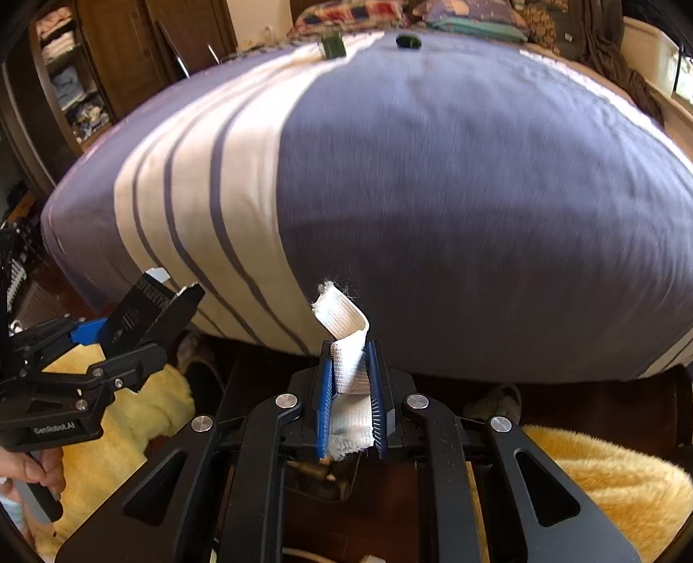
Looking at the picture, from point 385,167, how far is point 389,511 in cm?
53.7

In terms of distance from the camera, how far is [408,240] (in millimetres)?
140

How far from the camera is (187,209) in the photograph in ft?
0.551

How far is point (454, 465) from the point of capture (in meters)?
0.047

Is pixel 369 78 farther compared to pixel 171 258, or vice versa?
pixel 171 258

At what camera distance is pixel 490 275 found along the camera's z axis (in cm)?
13.8

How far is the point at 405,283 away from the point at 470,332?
72mm

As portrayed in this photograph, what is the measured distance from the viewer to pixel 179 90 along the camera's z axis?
50.1 centimetres

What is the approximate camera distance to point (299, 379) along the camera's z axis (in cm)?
9.5

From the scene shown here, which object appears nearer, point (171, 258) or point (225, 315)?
point (171, 258)

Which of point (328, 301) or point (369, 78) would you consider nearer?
point (328, 301)

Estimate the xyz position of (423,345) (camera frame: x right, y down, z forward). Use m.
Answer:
(0.064, 0.053, 0.218)

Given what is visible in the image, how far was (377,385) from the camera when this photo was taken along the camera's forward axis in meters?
0.083

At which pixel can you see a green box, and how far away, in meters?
[332,46], 0.250 meters

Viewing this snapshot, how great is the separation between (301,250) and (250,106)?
4.72 inches

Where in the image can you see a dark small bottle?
(409, 42)

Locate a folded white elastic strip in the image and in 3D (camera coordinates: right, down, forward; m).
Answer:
[346,341], at (0.000, 0.025, 0.114)

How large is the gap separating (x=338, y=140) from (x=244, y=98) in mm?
125

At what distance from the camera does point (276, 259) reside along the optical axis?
0.566 ft

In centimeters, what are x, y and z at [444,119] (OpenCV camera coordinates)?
(5.3, -8.9, 12.4)
